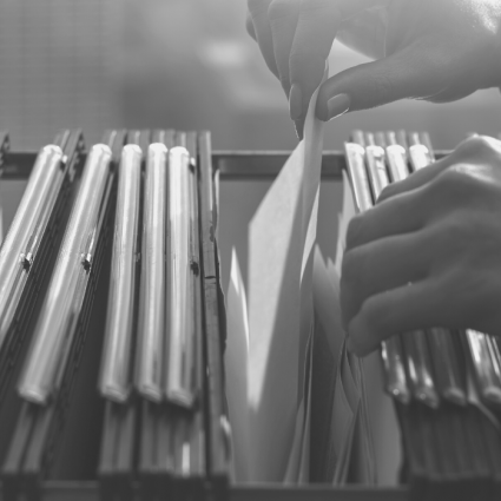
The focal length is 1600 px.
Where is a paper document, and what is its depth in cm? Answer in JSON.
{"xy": [281, 307], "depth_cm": 90.5}
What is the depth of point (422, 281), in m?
0.92
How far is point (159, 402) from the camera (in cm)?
85.0
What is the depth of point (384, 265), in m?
0.93
